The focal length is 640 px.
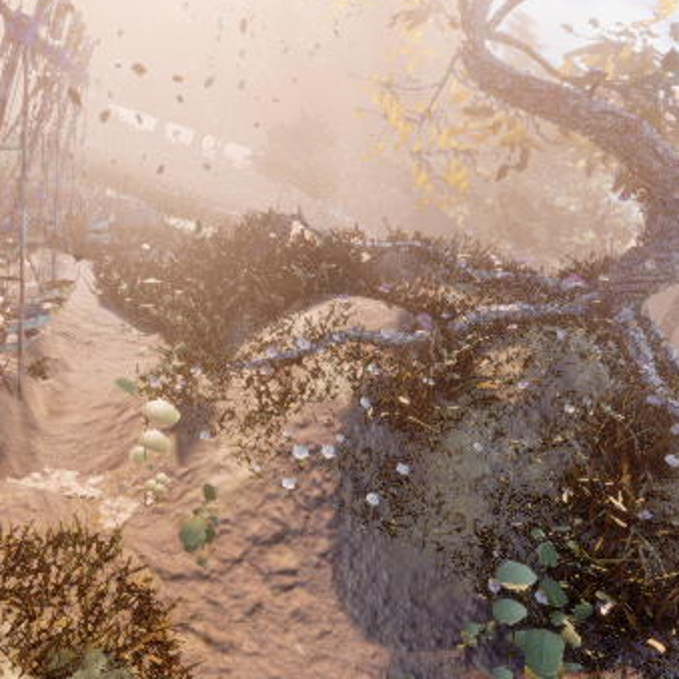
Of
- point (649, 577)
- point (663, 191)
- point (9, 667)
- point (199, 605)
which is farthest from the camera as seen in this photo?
point (663, 191)

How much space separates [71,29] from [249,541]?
13.7m

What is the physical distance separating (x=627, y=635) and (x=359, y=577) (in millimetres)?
4130

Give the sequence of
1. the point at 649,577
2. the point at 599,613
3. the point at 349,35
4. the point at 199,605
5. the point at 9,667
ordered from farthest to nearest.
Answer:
the point at 349,35
the point at 649,577
the point at 599,613
the point at 199,605
the point at 9,667

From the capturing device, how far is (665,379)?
15.8 meters

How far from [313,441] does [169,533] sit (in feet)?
10.1

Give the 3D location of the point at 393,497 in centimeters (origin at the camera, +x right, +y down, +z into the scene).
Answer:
(88, 273, 1125)

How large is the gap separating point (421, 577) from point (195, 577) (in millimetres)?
3784

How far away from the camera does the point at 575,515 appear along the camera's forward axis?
1184 cm

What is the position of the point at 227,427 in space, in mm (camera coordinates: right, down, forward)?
(-2139, 1642, 11861)

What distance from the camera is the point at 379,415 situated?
41.5ft

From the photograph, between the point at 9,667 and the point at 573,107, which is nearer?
the point at 9,667

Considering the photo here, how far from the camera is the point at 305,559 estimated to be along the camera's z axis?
10.2m

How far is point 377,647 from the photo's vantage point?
952 centimetres

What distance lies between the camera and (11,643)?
620 centimetres

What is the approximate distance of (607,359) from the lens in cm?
1568

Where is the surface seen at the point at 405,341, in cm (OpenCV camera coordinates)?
(144, 4, 1487)

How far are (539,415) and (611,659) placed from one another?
4987 millimetres

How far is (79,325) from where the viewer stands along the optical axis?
16.5 meters

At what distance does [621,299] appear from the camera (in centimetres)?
1762

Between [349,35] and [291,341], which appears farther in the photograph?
[349,35]

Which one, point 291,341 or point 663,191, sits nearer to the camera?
point 291,341

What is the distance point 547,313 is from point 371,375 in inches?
229
